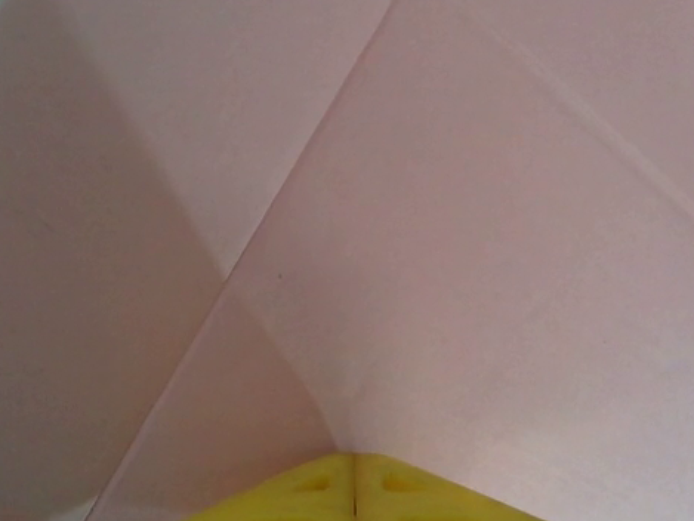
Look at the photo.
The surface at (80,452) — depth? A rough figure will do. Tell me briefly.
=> The camera is 3 inches from the surface at (80,452).
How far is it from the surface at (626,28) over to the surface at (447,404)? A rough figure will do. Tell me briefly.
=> I'd say 3 inches.
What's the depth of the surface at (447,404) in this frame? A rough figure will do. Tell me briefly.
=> 4 inches or so.
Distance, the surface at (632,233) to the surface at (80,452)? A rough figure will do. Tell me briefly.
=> My estimate is 4 inches.
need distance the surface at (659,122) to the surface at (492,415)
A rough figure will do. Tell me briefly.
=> 2 inches or so.
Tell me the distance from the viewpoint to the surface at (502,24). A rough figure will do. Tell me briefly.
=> That's 3 inches.
